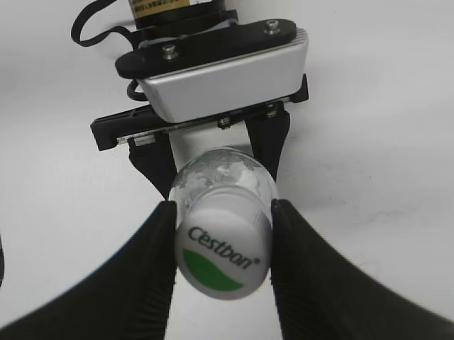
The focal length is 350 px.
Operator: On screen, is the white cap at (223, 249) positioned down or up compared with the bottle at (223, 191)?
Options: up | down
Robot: down
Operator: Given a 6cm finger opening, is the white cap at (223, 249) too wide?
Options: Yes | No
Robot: No
